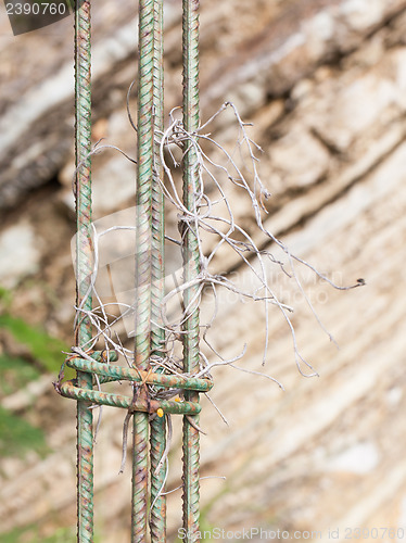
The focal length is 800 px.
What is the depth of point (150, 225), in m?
0.780
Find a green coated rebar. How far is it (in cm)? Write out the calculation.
Position in the image: (140, 376)
Opposite edges: (66, 363), (211, 388)
Size in pixels = sqrt((211 - 66)^2 + (388 - 363)^2) = 147 px
Actual size: about 14.0 cm
Distance = focal length * actual size / size in pixels = 800 * 14.0 / 147 = 76.2 cm
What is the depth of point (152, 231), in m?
0.797
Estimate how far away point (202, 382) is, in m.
0.789
